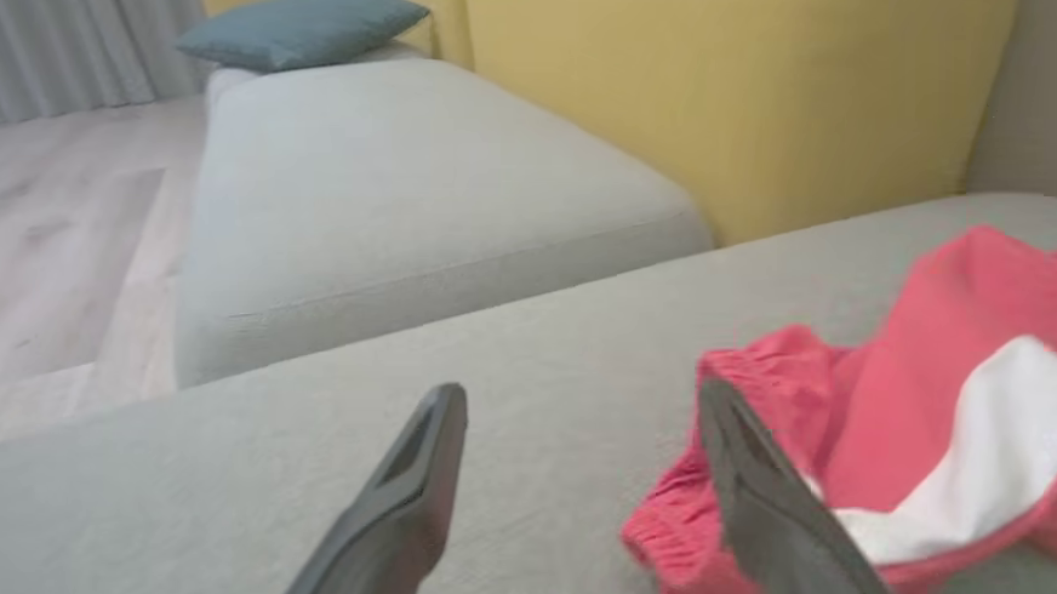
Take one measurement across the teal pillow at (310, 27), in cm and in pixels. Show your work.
Real size ≈ 64.0 cm
Opposite edges: (177, 45), (428, 12)
Size in pixels = sqrt((428 - 177)^2 + (45 - 12)^2) = 253 px
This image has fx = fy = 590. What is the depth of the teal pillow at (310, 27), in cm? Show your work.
Distance from the camera = focal length * real size / size in pixels = 590 * 64.0 / 253 = 149.2 cm
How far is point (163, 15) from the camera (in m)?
2.815
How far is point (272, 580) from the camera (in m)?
0.231
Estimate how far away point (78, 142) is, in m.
2.304
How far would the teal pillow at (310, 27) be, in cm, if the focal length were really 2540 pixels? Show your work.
Distance from the camera = focal length * real size / size in pixels = 2540 * 64.0 / 253 = 642.5 cm
